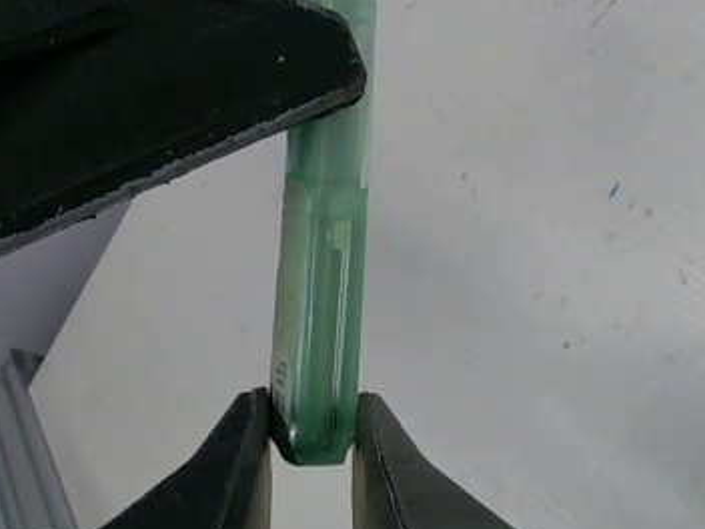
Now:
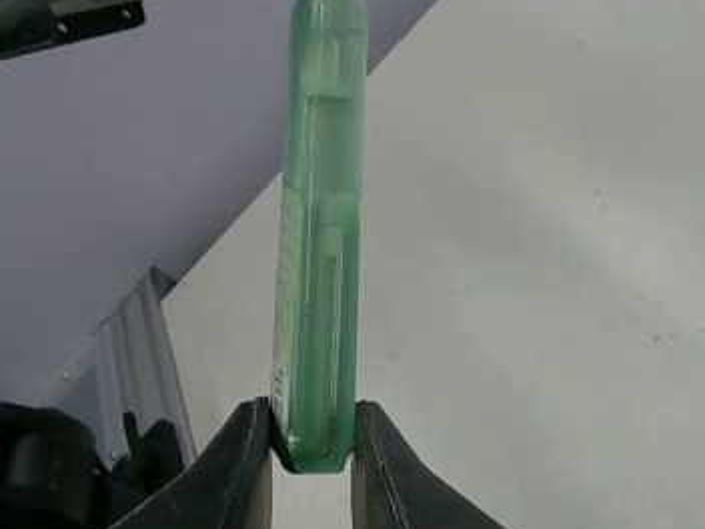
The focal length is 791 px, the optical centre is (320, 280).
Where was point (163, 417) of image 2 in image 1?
[49, 527]
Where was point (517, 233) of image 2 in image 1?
[386, 242]
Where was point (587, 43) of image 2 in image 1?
[418, 3]
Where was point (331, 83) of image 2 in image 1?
moved
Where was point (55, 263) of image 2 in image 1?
out of view
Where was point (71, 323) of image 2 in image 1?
out of view
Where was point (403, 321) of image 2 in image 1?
hidden
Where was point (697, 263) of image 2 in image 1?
[594, 243]
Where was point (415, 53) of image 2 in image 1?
hidden
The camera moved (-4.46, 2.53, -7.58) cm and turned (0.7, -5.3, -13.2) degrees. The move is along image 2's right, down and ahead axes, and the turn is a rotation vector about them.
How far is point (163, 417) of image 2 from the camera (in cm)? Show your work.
Same point in image 1: (49, 527)
Lens distortion: small
Corrected for the turn = (49, 527) rotated by (-0.7, 5.3, 13.2) degrees = (79, 472)
Disparity in x = 79 - 163 = -84 px
Pixels from centre = 79 - 320 = -241 px
Depth = (focal length * move right - pixels from centre * move ahead) / disparity = (791 * (-4.46) - (-241) * (-7.58)) / (-84) = (-3527.86 - 1826.78) / (-84) = -5354.64 / (-84) = 63.7 cm
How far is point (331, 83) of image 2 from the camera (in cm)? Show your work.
Same point in image 1: it moved, so can't triangulate
Estimated depth ~ 12.2 cm
